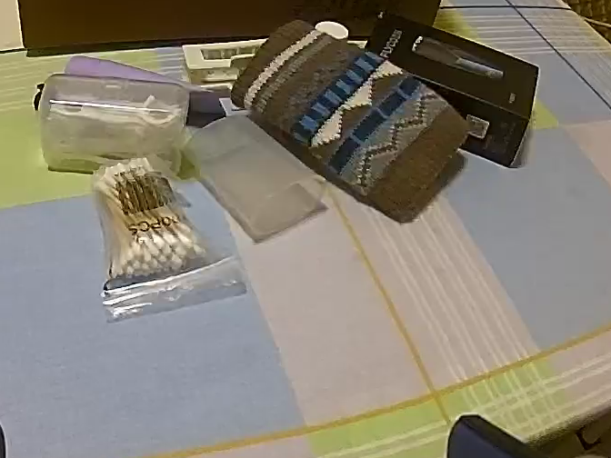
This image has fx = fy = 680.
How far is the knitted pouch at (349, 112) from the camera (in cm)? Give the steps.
Actual size ≈ 14.1 cm
Edge pixels: (257, 53), (442, 173)
Size in pixels = √((442 - 257)² + (173 - 53)²) = 221 px
Depth = focal length · actual size / size in pixels = 680 · 14.1 / 221 = 43.4 cm
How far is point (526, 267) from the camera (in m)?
0.392
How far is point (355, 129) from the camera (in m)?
0.406
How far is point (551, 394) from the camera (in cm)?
33.5
